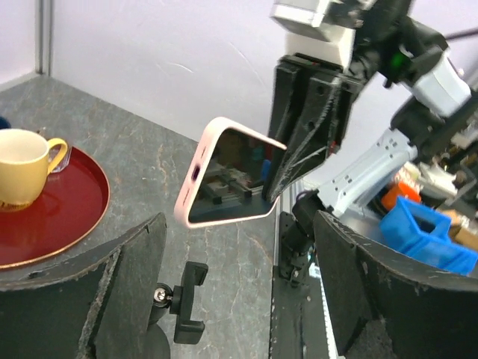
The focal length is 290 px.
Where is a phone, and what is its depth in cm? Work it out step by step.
Position in the image: (221, 190)
Endpoints: (217, 224), (253, 131)
Apparent size = √((253 − 217)² + (224 − 131)²) = 100 px
True size ≈ 7.5 cm
Distance from the camera = focal length × true size / apparent size = 290 × 7.5 / 100 = 21.8 cm
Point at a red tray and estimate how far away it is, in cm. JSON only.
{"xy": [70, 207], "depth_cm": 51.2}
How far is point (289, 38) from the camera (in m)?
0.257
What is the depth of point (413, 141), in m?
0.523
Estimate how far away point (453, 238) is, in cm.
268.1
